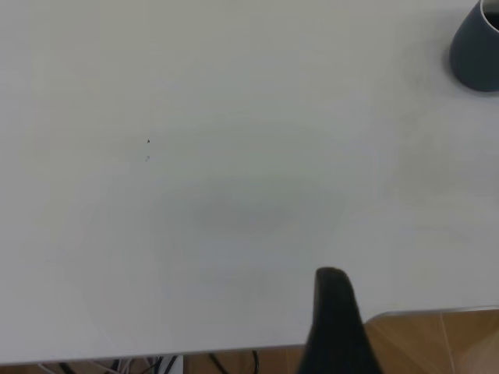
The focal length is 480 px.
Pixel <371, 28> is 0.0 centimeters above the tabletop.
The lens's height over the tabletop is 46.7 centimeters.
